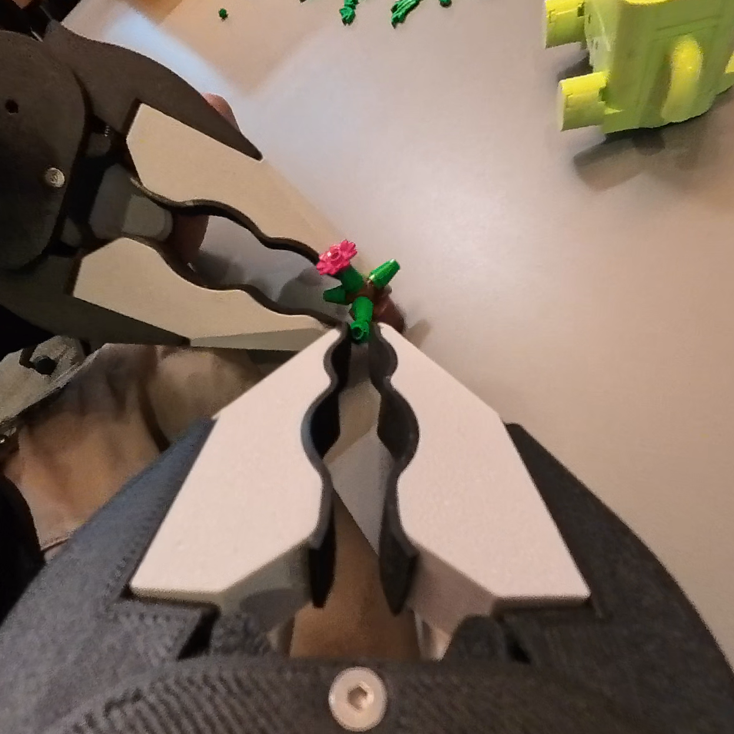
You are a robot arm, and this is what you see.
The z-distance from the camera to the spot at pixel x=372, y=145 is 9.3 inches.
The depth of the spot at pixel x=235, y=468 is 3.3 inches.
Between the spot at pixel x=722, y=587 and the spot at pixel x=137, y=11, the one that lies farther from the camera is the spot at pixel x=137, y=11.
The depth of the spot at pixel x=156, y=198 is 6.1 inches.
Seen from the camera, the spot at pixel x=319, y=397 lies at a depth of 4.0 inches.
